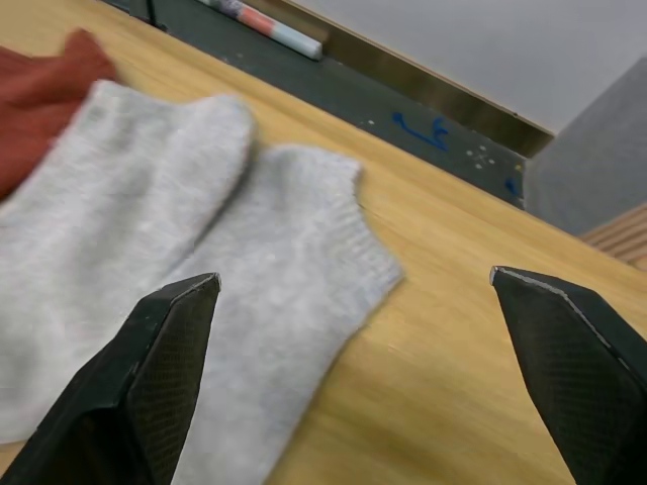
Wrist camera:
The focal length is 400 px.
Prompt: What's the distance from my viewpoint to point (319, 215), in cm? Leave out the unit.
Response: 18.8

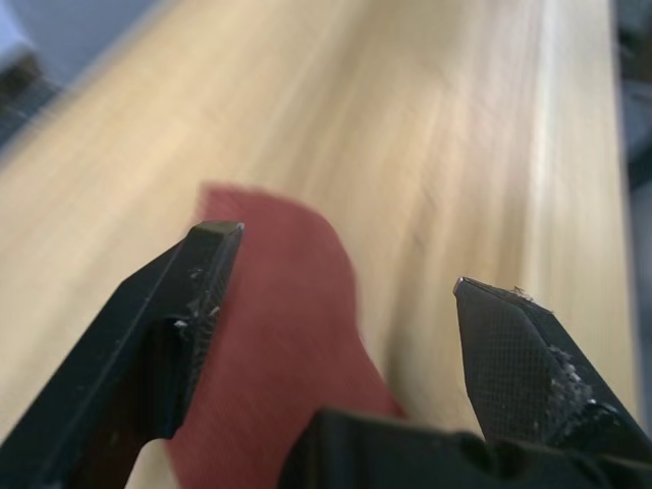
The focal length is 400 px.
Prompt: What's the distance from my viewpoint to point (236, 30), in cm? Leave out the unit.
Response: 24.2

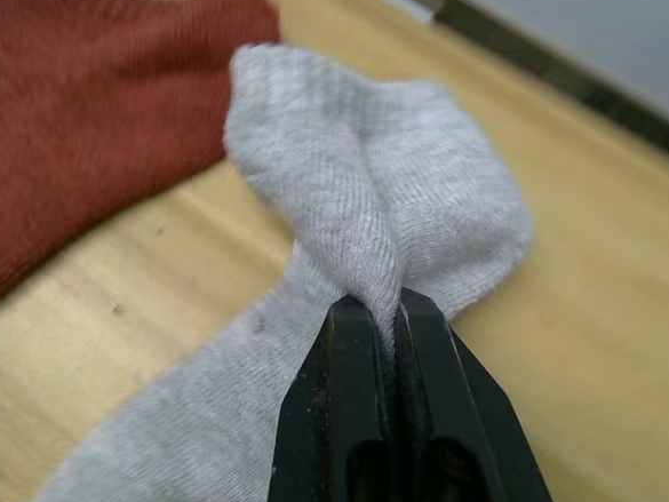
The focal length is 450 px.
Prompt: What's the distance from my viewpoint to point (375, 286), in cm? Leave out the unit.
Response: 8.6

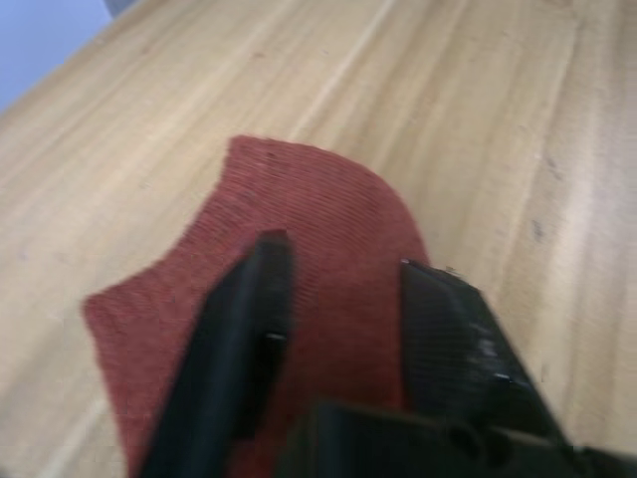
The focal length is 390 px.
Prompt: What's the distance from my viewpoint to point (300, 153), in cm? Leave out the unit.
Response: 12.9

